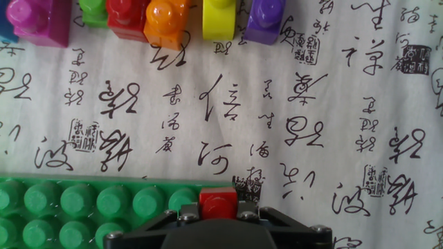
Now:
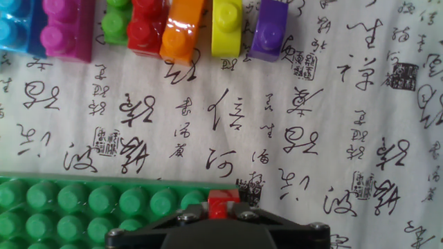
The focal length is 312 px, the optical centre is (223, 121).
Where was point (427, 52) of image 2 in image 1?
[439, 34]
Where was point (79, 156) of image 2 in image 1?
[52, 152]
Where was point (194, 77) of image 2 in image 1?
[184, 62]
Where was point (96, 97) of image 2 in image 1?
[73, 85]
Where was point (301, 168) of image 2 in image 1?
[305, 162]
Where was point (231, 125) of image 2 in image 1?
[226, 115]
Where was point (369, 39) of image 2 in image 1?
[376, 20]
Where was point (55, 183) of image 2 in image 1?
[22, 183]
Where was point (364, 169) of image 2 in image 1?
[376, 163]
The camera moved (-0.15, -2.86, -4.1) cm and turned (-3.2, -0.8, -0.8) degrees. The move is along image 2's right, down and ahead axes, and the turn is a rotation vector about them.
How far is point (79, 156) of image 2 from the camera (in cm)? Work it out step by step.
Match in image 1: (52, 152)
Lens distortion: small
With the camera's turn undone = (52, 152) rotated by (3.2, 0.8, 0.8) degrees = (58, 132)
Parallax in y = 132 - 156 = -24 px
Pixels from centre = 132 - 121 = 11 px
Depth = (focal length × move down - pixels from centre × move ahead) / parallax = (312 × (-2.86) - 11 × (-4.1)) / (-24) = (-892.32 - (-45.1)) / (-24) = -847.22 / (-24) = 35.3 cm
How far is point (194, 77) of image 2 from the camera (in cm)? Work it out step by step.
Match in image 1: (184, 62)
Lens distortion: small
With the camera's turn undone = (184, 62) rotated by (3.2, 0.8, 0.8) degrees = (189, 43)
Parallax in y = 43 - 77 = -34 px
Pixels from centre = 43 - 121 = -78 px
Depth = (focal length × move down - pixels from centre × move ahead) / parallax = (312 × (-2.86) - (-78) × (-4.1)) / (-34) = (-892.32 - 319.8) / (-34) = -1212.12 / (-34) = 35.7 cm
